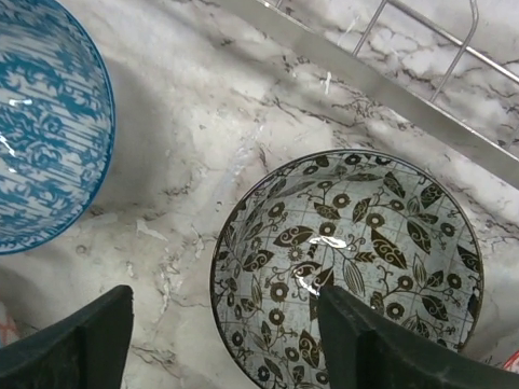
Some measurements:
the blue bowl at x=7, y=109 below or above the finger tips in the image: above
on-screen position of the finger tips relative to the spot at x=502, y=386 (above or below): above
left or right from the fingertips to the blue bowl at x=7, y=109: left
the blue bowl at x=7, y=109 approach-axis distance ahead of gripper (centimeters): 11.8
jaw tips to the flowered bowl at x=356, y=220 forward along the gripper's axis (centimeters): 6.7
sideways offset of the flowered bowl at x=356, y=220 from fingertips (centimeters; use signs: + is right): +6.6
